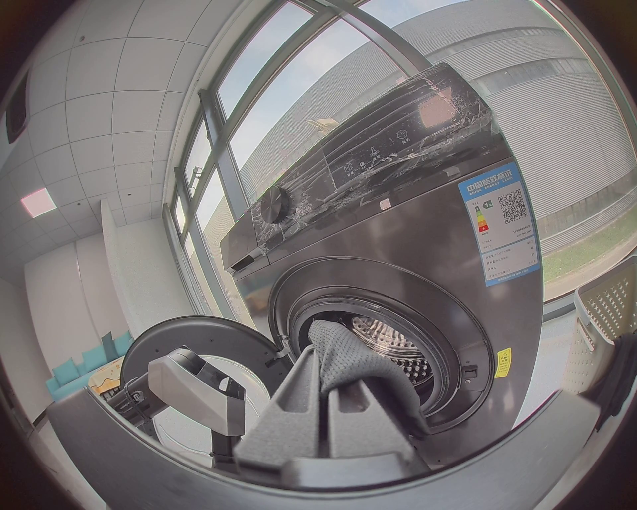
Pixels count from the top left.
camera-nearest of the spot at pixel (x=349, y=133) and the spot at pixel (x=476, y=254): The spot at pixel (x=476, y=254).
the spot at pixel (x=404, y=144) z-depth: 5.6 inches.
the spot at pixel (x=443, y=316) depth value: 7.0 inches.
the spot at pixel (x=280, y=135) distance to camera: 41.9 inches.
